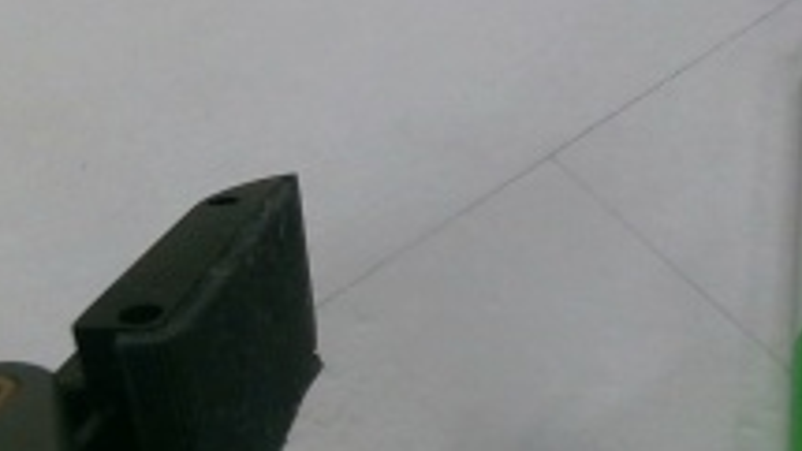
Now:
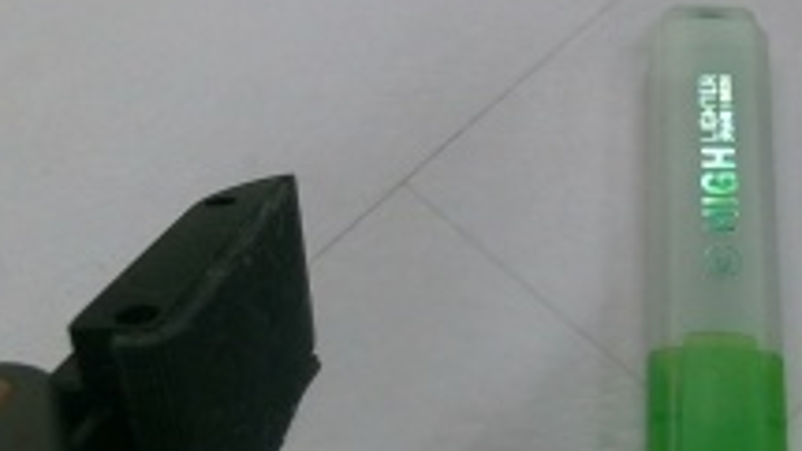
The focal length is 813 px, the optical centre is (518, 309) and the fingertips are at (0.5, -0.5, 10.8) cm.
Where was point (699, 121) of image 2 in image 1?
out of view
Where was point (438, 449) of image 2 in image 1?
[567, 409]
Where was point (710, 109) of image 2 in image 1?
out of view
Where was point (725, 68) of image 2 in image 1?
out of view
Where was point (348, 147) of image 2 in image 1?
[493, 122]
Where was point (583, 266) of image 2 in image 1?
[729, 249]
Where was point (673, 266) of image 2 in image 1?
out of view
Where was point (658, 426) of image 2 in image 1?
out of view
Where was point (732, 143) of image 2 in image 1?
out of view
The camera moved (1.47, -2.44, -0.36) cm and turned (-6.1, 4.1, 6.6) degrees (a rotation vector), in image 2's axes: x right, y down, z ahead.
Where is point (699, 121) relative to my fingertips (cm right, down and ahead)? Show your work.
In image 1: out of view, so can't triangulate
Estimated depth ≈ 16.6 cm
Right of the camera = (x - centre x) · depth / focal length = (699 - 518) · 16.6 / 813 = 3.7 cm
Down from the camera = (y - centre y) · depth / focal length = (121 - 309) · 16.6 / 813 = -3.8 cm
From the fingertips = (right, down, depth) - fingertips = (3.7, -3.8, 16.6) - (0.5, -0.5, 10.8) = (3.2, -3.3, 5.8) cm
Between the fingers? no
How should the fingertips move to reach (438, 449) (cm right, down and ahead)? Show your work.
In image 1: (567, 409)
Lens distortion: small
Corrected for the turn = (567, 409) rotated by (6.1, -4.1, -6.6) degrees = (515, 319)
Parallax in y = 319 - 449 = -130 px
Pixels from centre = 319 - 309 = 10 px
Depth = (focal length · move down - pixels from centre · move ahead) / parallax = (813 · (-2.44) - 10 · (-0.36)) / (-130) = (-1983.72 - (-3.6)) / (-130) = -1980.12 / (-130) = 15.2 cm
Right of the camera = (x - centre x) · depth / focal length = (438 - 518) · 15.2 / 813 = -1.5 cm
Down from the camera = (y - centre y) · depth / focal length = (449 - 309) · 15.2 / 813 = 2.6 cm
From the fingertips = (right, down, depth) - fingertips = (-1.5, 2.6, 15.2) - (0.5, -0.5, 10.8) = (-2.0, 3.1, 4.4) cm
Between the fingers? no
